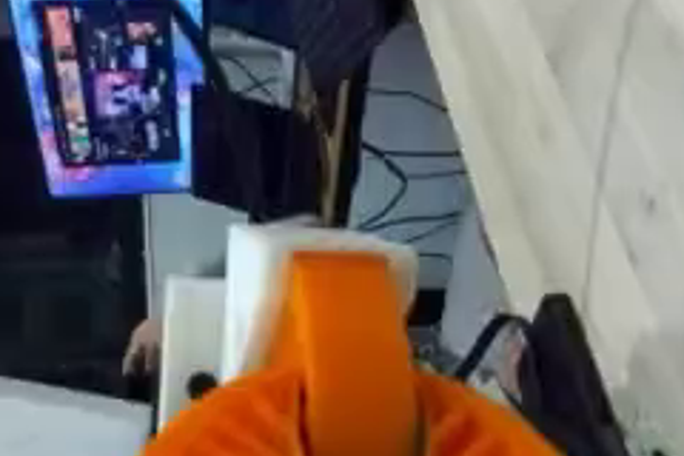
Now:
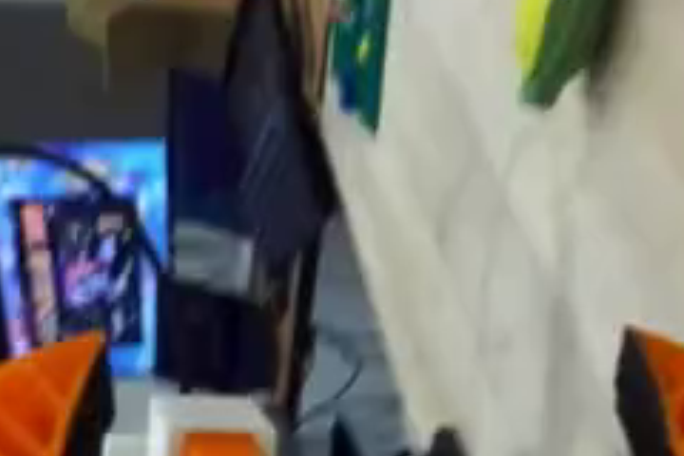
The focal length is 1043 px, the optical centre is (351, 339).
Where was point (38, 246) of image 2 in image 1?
[66, 53]
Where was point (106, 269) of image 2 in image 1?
[139, 79]
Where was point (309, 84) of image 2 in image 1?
out of view
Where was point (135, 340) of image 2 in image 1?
[172, 158]
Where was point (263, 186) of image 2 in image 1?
out of view
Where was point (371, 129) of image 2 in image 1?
out of view
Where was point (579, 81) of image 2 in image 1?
out of view
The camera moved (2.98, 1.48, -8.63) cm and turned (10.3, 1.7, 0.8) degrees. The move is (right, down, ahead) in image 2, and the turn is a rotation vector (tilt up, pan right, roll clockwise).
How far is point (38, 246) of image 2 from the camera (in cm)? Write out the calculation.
In image 1: (66, 53)
Lens distortion: small
With the camera's turn undone = (66, 53) rotated by (-10.3, -1.7, -0.8) degrees = (39, 250)
Shift in y = 250 - 246 = 4 px, too small to triangulate
Estimated depth ≈ 188.4 cm
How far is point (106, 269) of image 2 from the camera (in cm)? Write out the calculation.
In image 1: (139, 79)
Lens distortion: small
With the camera's turn undone = (139, 79) rotated by (-10.3, -1.7, -0.8) degrees = (111, 274)
Shift in x = 111 - 106 = 5 px, too small to triangulate
Estimated depth ≈ 191.1 cm
